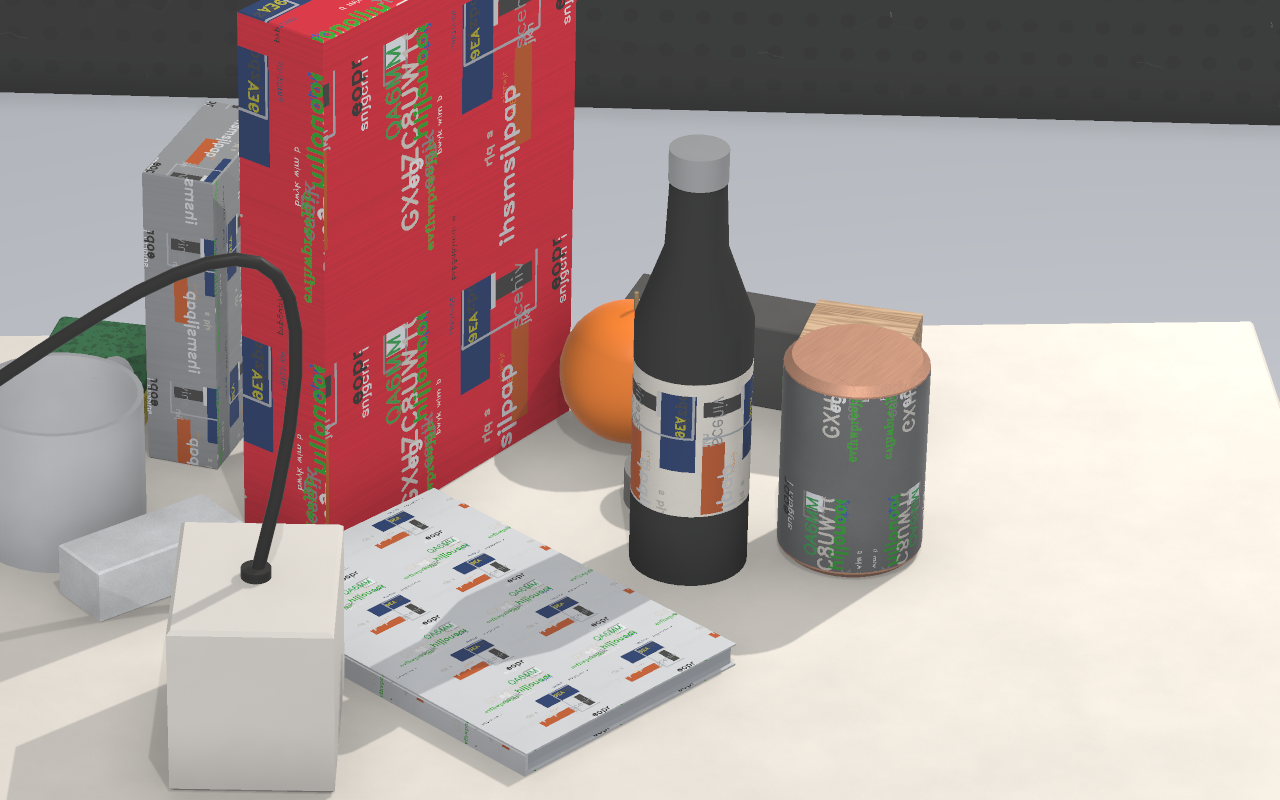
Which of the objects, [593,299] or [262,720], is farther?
[593,299]

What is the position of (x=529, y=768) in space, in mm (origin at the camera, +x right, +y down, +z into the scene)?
(-53, 175, 2675)

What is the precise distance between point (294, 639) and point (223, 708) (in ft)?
0.167

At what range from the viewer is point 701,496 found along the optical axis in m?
2.805

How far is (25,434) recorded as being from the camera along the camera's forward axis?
279.1cm

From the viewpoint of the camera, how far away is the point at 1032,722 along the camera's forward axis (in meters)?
2.723

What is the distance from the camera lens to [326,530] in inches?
106.14

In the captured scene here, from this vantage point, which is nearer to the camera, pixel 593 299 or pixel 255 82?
pixel 255 82

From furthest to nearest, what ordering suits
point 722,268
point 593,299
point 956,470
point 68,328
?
point 593,299 > point 956,470 > point 722,268 > point 68,328

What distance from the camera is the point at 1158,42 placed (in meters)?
5.380

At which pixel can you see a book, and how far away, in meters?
(507,634), 2.761 meters

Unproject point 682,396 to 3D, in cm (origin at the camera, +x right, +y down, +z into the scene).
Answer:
(2.1, -0.2, 277.8)

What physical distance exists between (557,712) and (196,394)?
0.319 m

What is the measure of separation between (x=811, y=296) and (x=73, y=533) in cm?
232.0

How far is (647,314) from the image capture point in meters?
2.774

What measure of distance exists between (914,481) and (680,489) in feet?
0.395

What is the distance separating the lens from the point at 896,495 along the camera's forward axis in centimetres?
282.0

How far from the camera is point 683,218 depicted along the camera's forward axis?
2.748 meters
